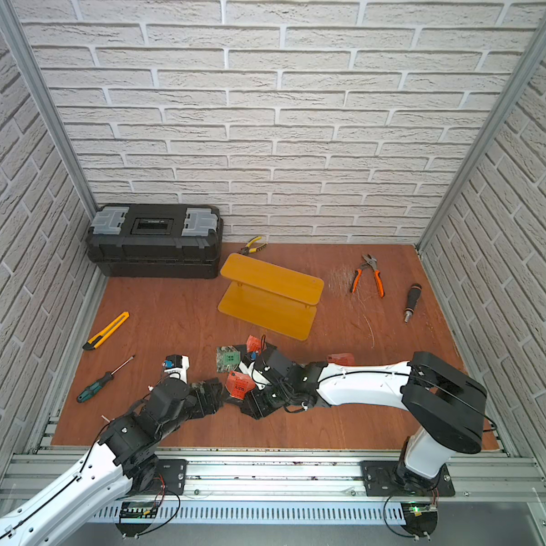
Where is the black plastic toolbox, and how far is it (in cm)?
(137, 239), 100.7 cm
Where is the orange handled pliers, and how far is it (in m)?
(369, 261), 1.167 m
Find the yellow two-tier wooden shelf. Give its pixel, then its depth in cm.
(262, 293), 94.2 cm
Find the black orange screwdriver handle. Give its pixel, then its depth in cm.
(414, 293), 107.8 cm
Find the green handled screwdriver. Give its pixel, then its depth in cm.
(89, 391), 85.8 cm
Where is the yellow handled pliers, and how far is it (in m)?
(247, 249), 1.212 m
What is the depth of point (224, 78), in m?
0.831
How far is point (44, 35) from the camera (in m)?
0.763
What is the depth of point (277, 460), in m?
0.794
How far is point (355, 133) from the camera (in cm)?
94.2
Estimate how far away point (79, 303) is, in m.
1.083
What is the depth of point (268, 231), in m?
1.230
